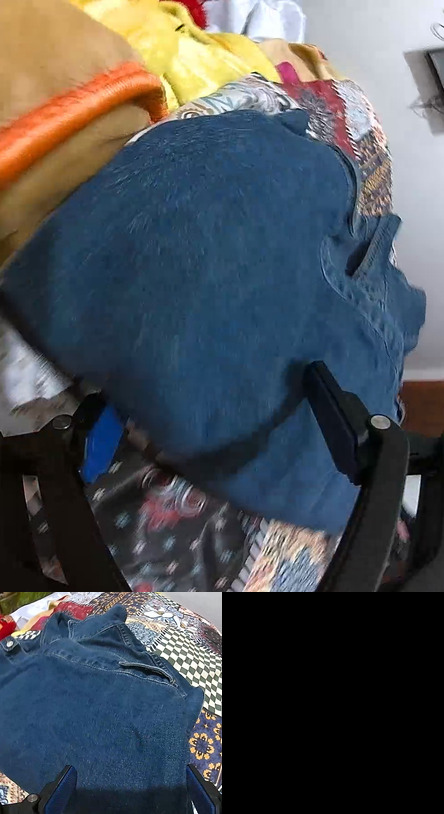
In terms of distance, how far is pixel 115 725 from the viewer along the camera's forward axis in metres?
0.15

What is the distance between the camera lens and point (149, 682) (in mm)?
182

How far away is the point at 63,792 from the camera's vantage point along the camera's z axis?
0.268 ft

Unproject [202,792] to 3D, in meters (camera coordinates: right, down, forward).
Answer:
(0.052, 0.050, 0.064)

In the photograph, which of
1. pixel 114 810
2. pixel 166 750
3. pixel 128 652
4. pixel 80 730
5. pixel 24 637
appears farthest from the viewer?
pixel 24 637

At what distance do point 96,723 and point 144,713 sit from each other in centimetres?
5.1

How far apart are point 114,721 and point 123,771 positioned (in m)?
0.05

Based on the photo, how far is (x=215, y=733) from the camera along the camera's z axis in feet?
0.63

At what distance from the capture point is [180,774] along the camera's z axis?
11.2 centimetres

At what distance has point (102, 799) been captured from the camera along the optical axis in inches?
4.36

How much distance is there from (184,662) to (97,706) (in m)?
0.20

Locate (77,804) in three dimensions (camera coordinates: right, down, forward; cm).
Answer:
(-3.3, 8.8, 11.0)

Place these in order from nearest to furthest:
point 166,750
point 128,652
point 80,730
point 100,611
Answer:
point 166,750, point 80,730, point 128,652, point 100,611

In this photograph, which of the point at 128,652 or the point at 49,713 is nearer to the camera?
the point at 49,713

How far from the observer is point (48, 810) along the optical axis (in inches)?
2.34

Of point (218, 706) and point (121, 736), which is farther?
point (218, 706)

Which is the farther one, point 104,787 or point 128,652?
point 128,652

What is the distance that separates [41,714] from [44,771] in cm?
6.4

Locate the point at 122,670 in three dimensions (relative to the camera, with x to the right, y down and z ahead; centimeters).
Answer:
(1.5, -4.2, 19.2)

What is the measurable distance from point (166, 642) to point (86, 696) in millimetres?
207

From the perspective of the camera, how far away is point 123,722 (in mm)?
150

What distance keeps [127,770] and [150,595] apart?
0.65 metres

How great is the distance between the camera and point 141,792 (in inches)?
4.39
